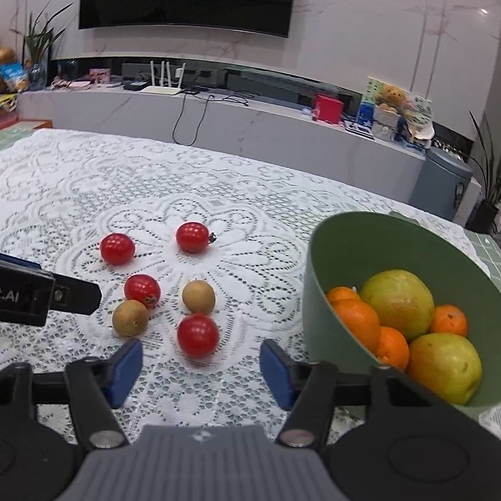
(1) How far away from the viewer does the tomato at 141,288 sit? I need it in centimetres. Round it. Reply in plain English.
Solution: The camera sees the tomato at 141,288 at a depth of 24 cm.
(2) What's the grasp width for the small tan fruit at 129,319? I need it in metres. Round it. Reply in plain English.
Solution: The physical width of the small tan fruit at 129,319 comes out to 0.03 m.
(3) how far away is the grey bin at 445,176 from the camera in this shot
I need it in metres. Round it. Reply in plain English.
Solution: The depth of the grey bin at 445,176 is 1.06 m.
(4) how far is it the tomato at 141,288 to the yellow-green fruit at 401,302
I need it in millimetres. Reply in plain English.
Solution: The Euclidean distance from the tomato at 141,288 to the yellow-green fruit at 401,302 measures 201 mm.
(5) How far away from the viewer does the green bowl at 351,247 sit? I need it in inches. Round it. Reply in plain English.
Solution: In camera coordinates, the green bowl at 351,247 has a depth of 10 in.
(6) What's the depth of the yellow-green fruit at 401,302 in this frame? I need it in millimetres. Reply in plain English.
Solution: The range from the camera to the yellow-green fruit at 401,302 is 214 mm.
